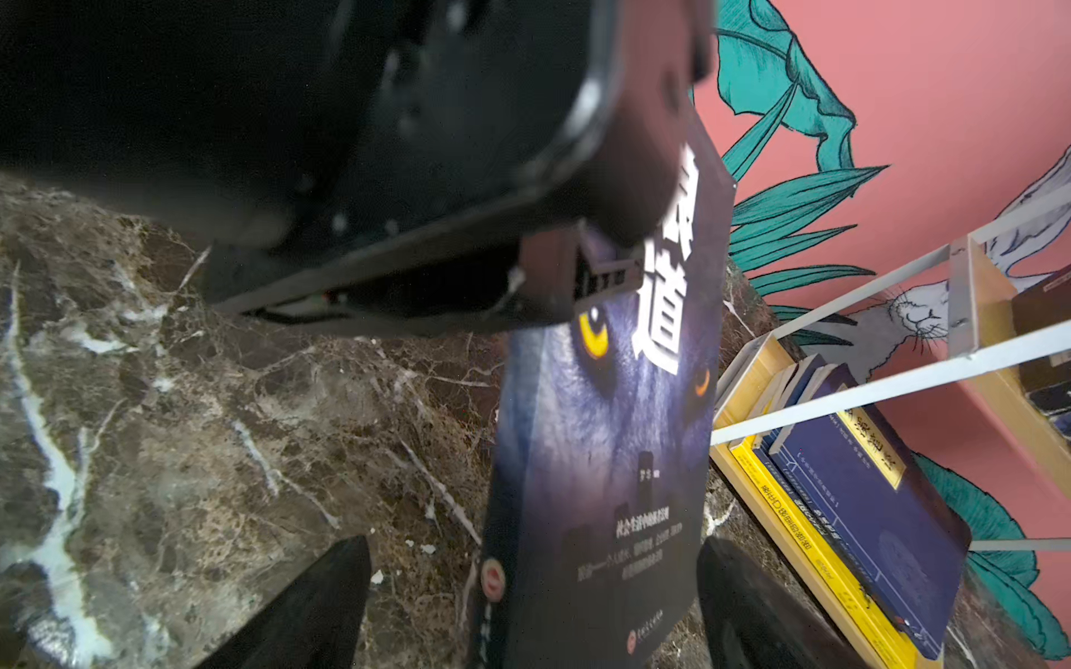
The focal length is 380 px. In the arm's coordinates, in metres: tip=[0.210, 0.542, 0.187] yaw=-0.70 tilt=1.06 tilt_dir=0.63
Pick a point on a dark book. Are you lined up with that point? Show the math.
Dark book: pixel (630, 456)
Spot straight below the gripper: (416, 580)
Gap right in the image ≈ 0.045 m
Gap up in the image ≈ 0.033 m
Image right, in the arm's axes = (cos(yaw), sin(yaw)) = (cos(-0.70), sin(-0.70)) = (0.765, -0.644)
Image up, in the arm's axes = (-sin(yaw), cos(yaw)) = (0.644, 0.765)
Move = gap right × image right + gap up × image up = 0.045 × (0.765, -0.644) + 0.033 × (0.644, 0.765) = (0.056, -0.004) m
Goal = tip + move = (0.210, 0.542) + (0.056, -0.004) = (0.266, 0.538) m
Distance to move = √(0.056² + (-0.004)²) = 0.056 m
Lined up (within 0.02 m)? 0.056 ≥ 0.02, so no
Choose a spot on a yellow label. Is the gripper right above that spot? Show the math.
Yellow label: pixel (857, 421)
Spot straight below the gripper: (416, 580)
Gap right in the image ≈ 0.370 m
Gap up in the image ≈ 0.117 m
Image right, in the arm's axes = (cos(yaw), sin(yaw)) = (cos(-0.70), sin(-0.70)) = (0.765, -0.644)
Image up, in the arm's axes = (-sin(yaw), cos(yaw)) = (0.644, 0.765)
Move = gap right × image right + gap up × image up = 0.370 × (0.765, -0.644) + 0.117 × (0.644, 0.765) = (0.358, -0.149) m
Goal = tip + move = (0.210, 0.542) + (0.358, -0.149) = (0.568, 0.393) m
Distance to move = √(0.358² + (-0.149)²) = 0.388 m
Lined up (within 0.02 m)? 0.388 ≥ 0.02, so no
